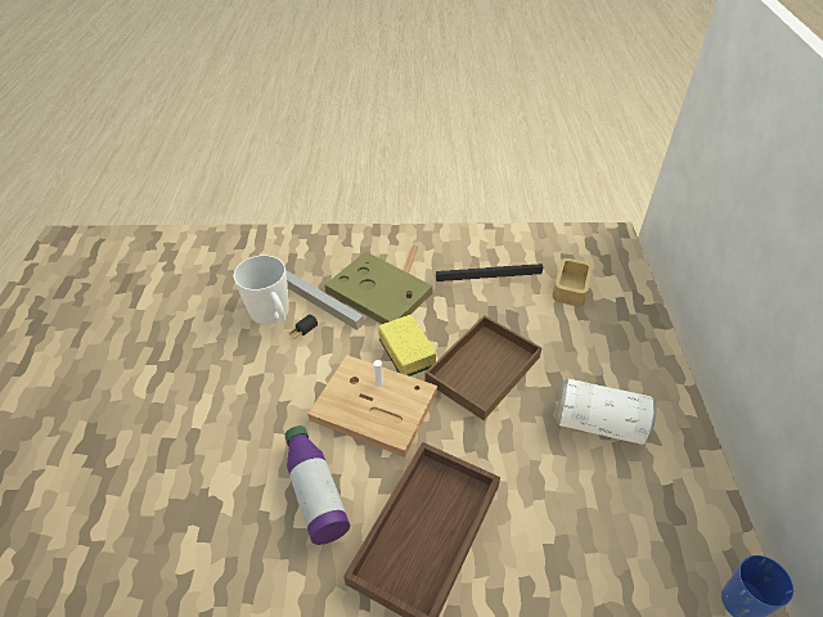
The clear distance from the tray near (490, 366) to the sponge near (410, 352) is 6 mm.
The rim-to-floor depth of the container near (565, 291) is 25 mm.
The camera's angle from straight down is 44°.
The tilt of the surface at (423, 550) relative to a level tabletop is 0°.
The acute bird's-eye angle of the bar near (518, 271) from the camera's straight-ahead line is 85°.
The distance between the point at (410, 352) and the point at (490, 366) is 126 mm.
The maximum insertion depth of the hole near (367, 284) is 5 mm.
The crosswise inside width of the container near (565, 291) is 41 mm.
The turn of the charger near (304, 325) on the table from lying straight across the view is 48°.
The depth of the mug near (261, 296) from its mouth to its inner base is 82 mm.
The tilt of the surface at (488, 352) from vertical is 90°.
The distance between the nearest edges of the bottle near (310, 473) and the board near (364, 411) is 27 mm.
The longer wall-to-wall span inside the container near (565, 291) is 66 mm.
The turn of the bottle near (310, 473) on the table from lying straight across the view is 66°.
